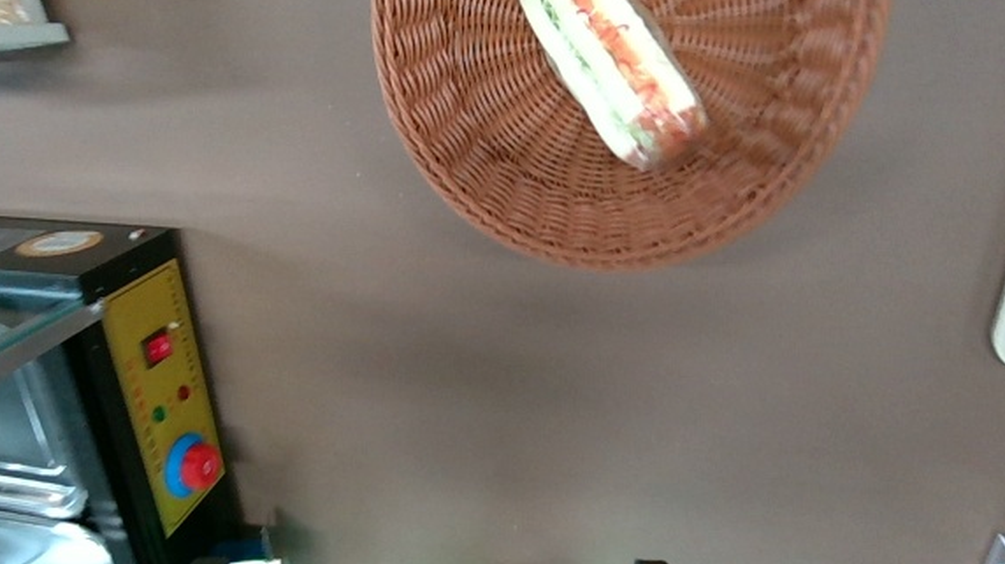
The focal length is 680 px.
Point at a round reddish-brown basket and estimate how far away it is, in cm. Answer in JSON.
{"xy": [501, 185], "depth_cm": 47.8}
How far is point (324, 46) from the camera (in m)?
0.484
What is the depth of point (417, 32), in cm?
43.8
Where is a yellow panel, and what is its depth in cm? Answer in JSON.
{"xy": [151, 397], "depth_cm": 55.8}
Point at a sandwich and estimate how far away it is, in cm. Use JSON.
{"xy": [610, 50], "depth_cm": 36.5}
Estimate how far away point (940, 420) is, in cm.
51.6
